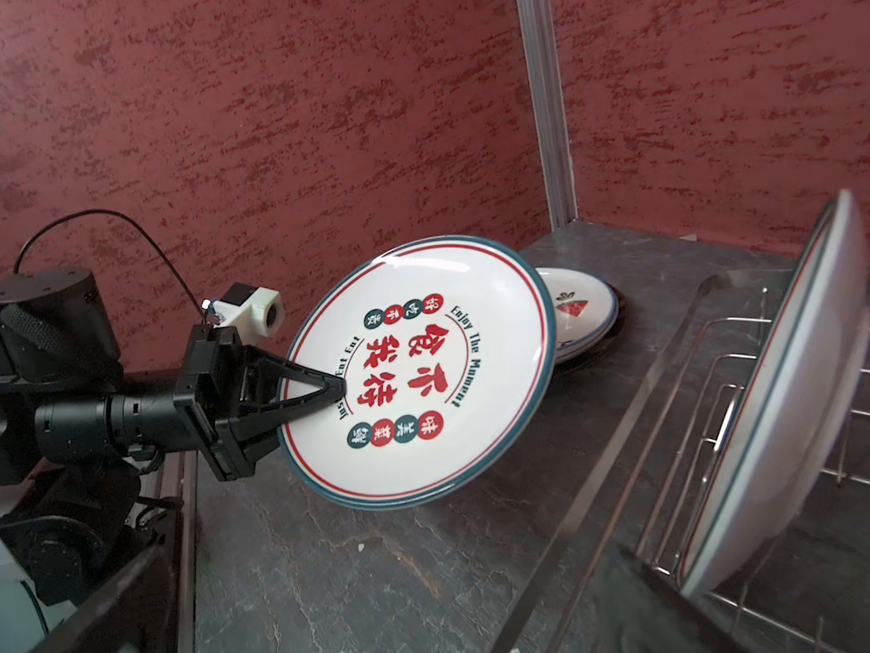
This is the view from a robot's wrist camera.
Prompt: Left or right: where is the white plate @ <432, 330> relative to the jaws?
Response: right

Prompt: The dish rack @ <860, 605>, relative to the gripper: left side or right side?
Response: right

Prompt: How far in the gripper's pointing direction does the dish rack lie beyond the fingertips? Answer in cm.
Response: approx. 8.0 cm

